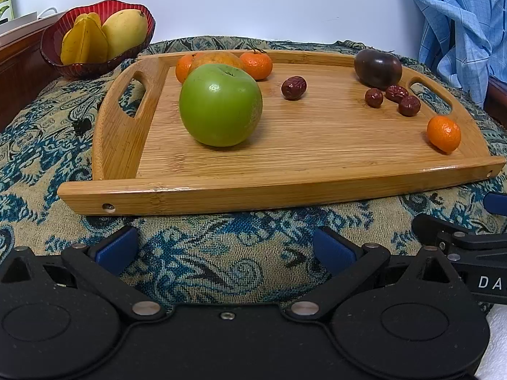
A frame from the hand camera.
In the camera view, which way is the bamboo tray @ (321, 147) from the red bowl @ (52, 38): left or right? right
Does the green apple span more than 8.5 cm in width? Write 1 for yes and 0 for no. 0
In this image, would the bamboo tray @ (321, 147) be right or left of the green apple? right
